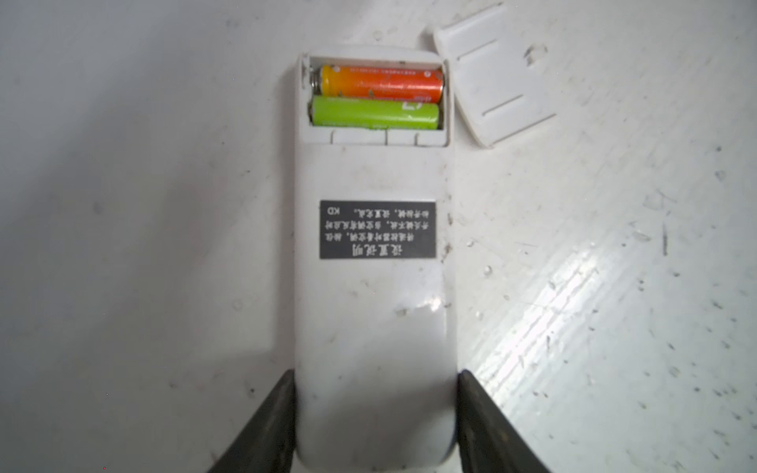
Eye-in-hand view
<question>Give me the longest visible dimension of the green battery located at (332, 110). Report lengths in cm.</question>
<answer>about 4 centimeters</answer>
<question>What's the range from the camera to the green battery located at (332, 110)? Report lengths in cm.</question>
<answer>about 9 centimeters</answer>
